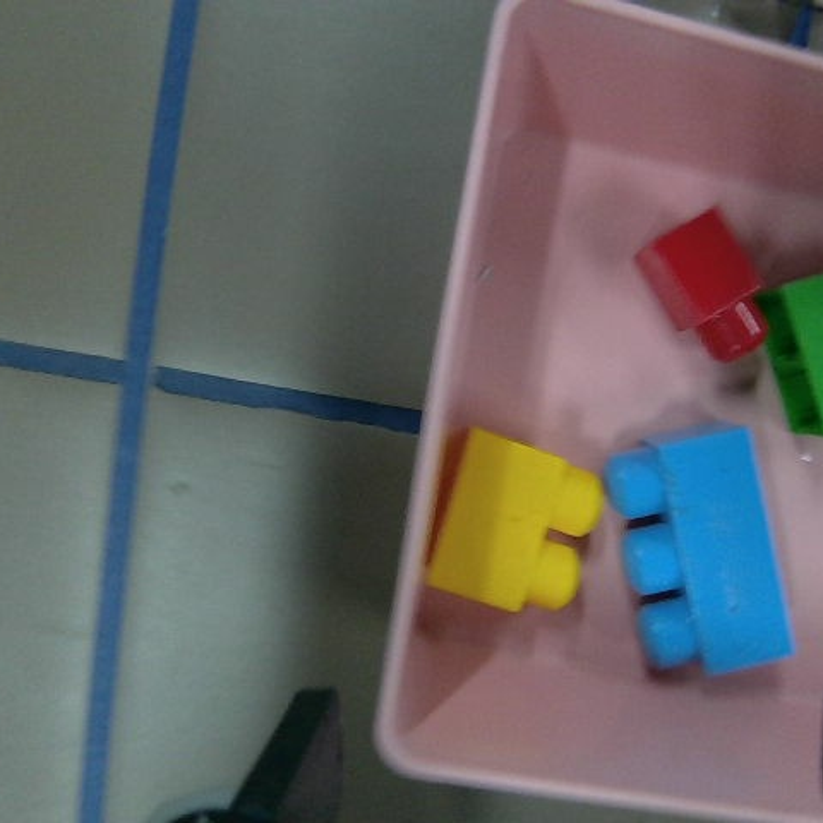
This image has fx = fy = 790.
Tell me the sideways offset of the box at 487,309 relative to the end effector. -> Maybe 3.0 centimetres left.
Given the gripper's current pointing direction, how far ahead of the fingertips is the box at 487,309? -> Close to 18.2 centimetres.
